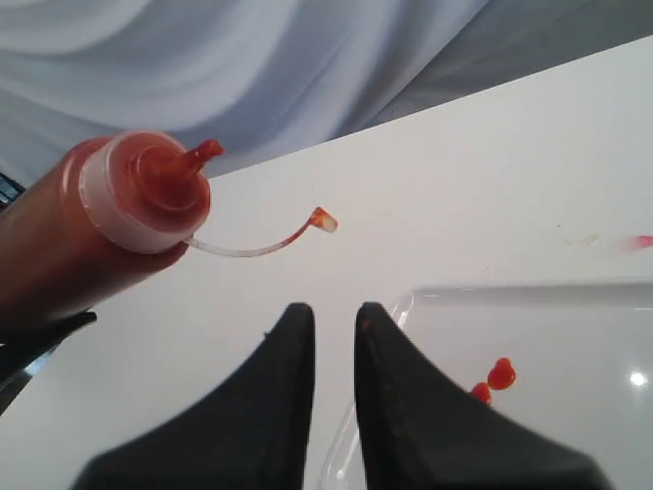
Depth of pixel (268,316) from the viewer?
about 23.0 inches
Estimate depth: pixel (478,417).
about 2.7 inches
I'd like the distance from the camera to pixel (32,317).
about 10.2 inches
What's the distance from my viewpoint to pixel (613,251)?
about 14.8 inches
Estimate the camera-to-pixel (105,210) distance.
about 7.5 inches
